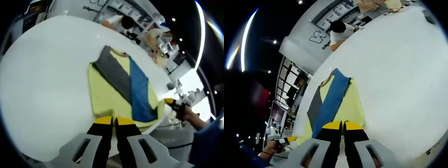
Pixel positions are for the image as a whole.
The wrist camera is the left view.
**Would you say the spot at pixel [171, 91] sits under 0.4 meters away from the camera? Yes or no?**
no

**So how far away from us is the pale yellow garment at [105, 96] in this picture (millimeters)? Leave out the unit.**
192

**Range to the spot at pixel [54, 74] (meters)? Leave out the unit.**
0.145

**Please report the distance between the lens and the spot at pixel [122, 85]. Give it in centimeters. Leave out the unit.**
24.7

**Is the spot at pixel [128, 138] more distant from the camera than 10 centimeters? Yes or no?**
no

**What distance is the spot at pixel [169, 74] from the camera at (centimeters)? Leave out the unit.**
177.4

